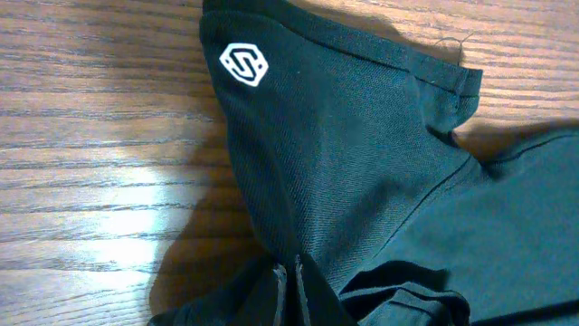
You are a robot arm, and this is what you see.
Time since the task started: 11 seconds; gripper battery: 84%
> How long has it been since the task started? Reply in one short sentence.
It has been 11 seconds since the task started.
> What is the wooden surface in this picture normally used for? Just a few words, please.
Setting things down on
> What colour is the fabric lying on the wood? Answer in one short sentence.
The fabric is dark teal.
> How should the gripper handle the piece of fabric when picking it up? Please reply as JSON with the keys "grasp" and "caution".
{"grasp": "pinch a raised fold and lift slowly", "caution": "avoid snagging or stretching the cloth"}
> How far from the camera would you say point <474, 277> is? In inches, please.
8.8 in
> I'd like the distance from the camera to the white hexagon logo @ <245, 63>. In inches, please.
5.1 in
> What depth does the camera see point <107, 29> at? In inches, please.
4.7 in
